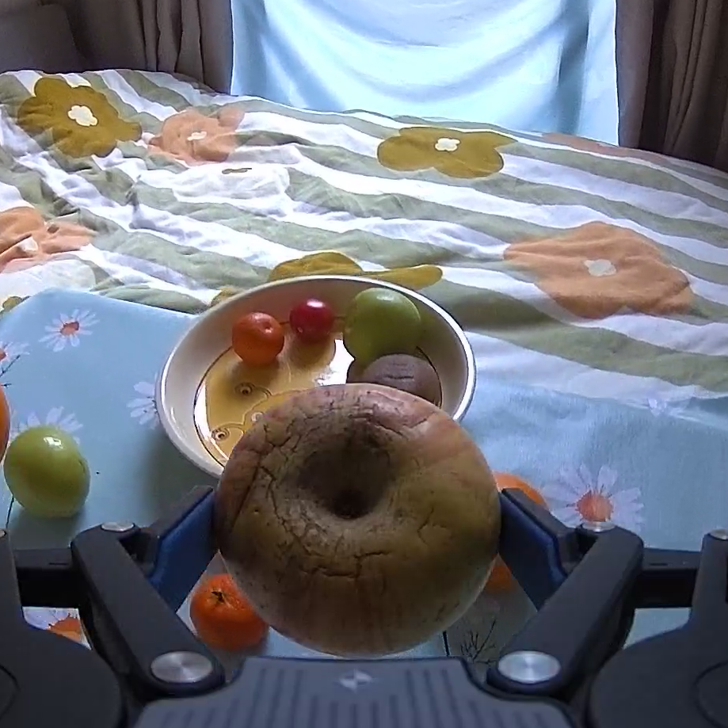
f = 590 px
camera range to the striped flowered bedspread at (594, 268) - 81.5 cm
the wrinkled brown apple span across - 5.9 cm
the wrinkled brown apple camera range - 11.9 cm
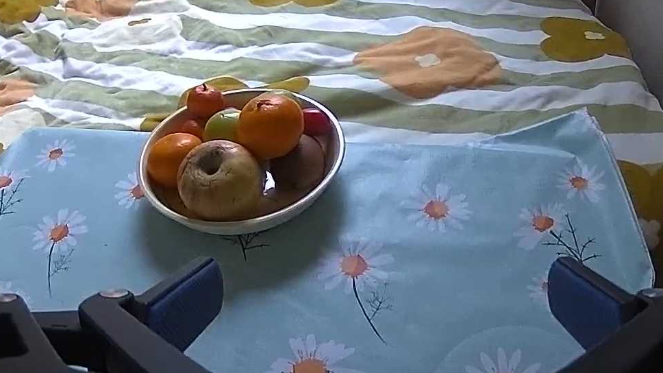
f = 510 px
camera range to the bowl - 42.0 cm
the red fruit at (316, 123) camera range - 49.5 cm
